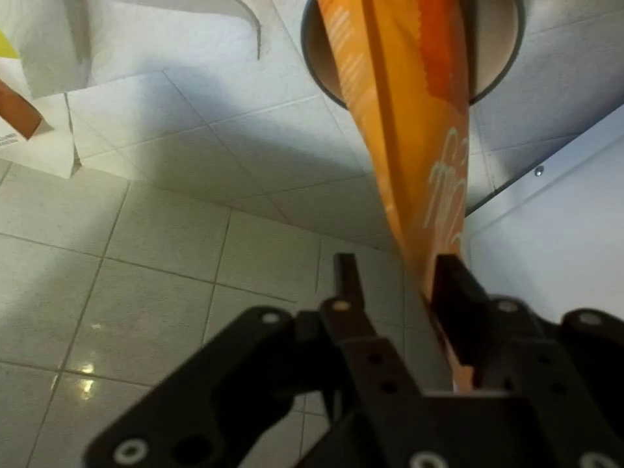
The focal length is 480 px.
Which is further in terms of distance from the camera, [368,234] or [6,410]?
[368,234]

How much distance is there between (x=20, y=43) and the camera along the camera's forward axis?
0.286 metres

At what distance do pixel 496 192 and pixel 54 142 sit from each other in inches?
17.18

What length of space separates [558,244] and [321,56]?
0.245 meters

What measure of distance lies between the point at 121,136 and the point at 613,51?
0.409 m

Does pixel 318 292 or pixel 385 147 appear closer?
pixel 385 147

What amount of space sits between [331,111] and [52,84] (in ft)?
0.692

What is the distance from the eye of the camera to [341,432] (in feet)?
0.283

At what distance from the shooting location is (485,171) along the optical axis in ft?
1.472

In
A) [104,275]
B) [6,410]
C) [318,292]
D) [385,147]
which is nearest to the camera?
[385,147]

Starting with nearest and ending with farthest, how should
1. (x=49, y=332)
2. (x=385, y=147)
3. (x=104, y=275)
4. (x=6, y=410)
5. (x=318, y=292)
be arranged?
1. (x=385, y=147)
2. (x=6, y=410)
3. (x=49, y=332)
4. (x=104, y=275)
5. (x=318, y=292)

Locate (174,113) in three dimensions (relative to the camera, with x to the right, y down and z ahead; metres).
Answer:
(-0.121, -0.106, 0.419)

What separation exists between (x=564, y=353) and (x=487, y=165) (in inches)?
14.46

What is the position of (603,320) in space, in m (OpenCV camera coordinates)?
(0.072, 0.021, 0.119)

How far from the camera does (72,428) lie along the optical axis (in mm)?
388

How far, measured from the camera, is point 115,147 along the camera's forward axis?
1.540 feet

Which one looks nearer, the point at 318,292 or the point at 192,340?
the point at 192,340

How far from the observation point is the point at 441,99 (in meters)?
0.176

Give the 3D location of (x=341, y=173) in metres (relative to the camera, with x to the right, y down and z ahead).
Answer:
(0.029, -0.060, 0.472)

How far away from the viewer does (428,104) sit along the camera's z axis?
17.2 cm

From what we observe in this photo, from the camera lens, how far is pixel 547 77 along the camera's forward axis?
350mm

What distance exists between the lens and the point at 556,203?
384mm

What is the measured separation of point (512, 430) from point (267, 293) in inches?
17.10
